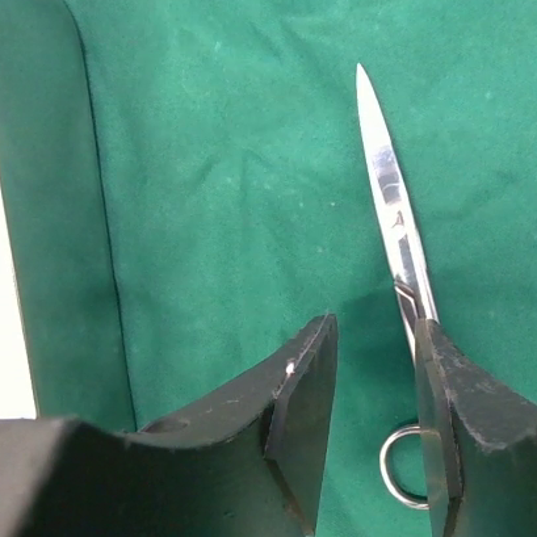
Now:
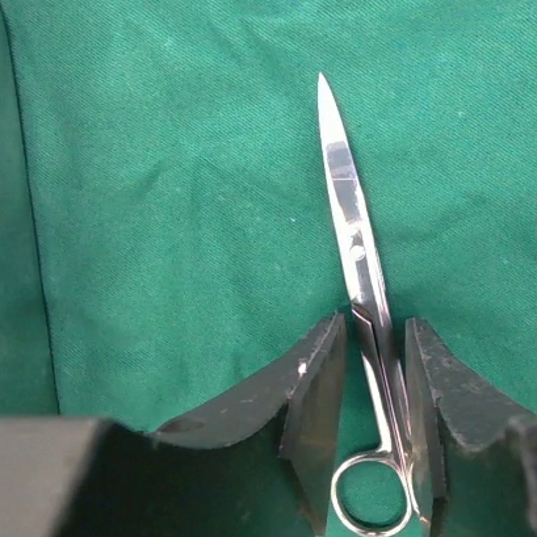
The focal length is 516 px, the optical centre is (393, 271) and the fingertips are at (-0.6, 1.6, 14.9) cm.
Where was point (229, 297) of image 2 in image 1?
[276, 278]
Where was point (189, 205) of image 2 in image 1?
[239, 194]
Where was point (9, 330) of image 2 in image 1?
[86, 312]
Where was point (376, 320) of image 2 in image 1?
[418, 297]
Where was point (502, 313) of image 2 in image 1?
[534, 287]
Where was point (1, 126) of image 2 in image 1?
[76, 131]
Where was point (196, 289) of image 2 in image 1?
[246, 272]
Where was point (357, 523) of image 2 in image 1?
[404, 493]
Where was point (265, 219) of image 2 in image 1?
[308, 205]
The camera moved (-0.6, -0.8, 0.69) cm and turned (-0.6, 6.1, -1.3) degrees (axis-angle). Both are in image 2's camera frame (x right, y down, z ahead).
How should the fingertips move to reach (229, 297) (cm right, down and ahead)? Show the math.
Same point in image 1: (276, 278)
Lens distortion: small
Corrected for the turn = (276, 278) rotated by (0.6, -6.1, 1.3) degrees = (217, 269)
Disparity in y = 269 - 297 = -28 px
Pixels from centre = 269 - 271 = -2 px
Depth = (focal length × move down - pixels from centre × move ahead) / disparity = (516 × (-0.8) - (-2) × 0.69) / (-28) = (-412.8 - (-1.38)) / (-28) = -411.42 / (-28) = 14.7 cm
Right of the camera = (x - centre x) × depth / focal length = (229 - 393) × 14.7 / 516 = -4.7 cm
Down from the camera = (y - centre y) × depth / focal length = (297 - 271) × 14.7 / 516 = 0.7 cm
From the fingertips = (right, down, depth) - fingertips = (-4.7, 0.7, 14.7) - (-0.6, 1.6, 14.9) = (-4.1, -0.9, -0.2) cm
Would closing now pinch that exact spot? maybe
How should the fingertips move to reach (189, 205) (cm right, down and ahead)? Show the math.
Same point in image 1: (239, 194)
Lens distortion: small
Corrected for the turn = (239, 194) rotated by (0.6, -6.1, 1.3) degrees = (179, 181)
Disparity in y = 181 - 205 = -24 px
Pixels from centre = 181 - 271 = -90 px
Depth = (focal length × move down - pixels from centre × move ahead) / disparity = (516 × (-0.8) - (-90) × 0.69) / (-24) = (-412.8 - (-62.1)) / (-24) = -350.7 / (-24) = 14.6 cm
Right of the camera = (x - centre x) × depth / focal length = (189 - 393) × 14.6 / 516 = -5.8 cm
Down from the camera = (y - centre y) × depth / focal length = (205 - 271) × 14.6 / 516 = -1.9 cm
From the fingertips = (right, down, depth) - fingertips = (-5.8, -1.9, 14.6) - (-0.6, 1.6, 14.9) = (-5.2, -3.5, -0.3) cm
Would closing now pinch that exact spot? no
